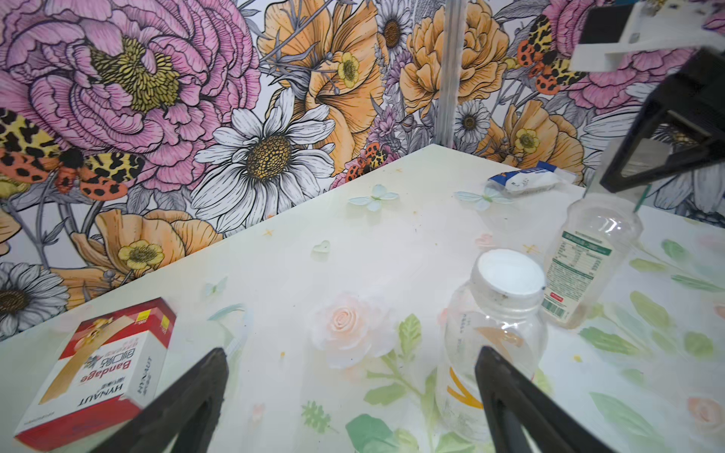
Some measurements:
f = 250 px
What translation of the gripper, in its own frame, lands the fingertips on the red-and-white bandage box at (99,385)? Tell me briefly.
About 28.0 cm to the left, 19.1 cm down and 10.9 cm forward.
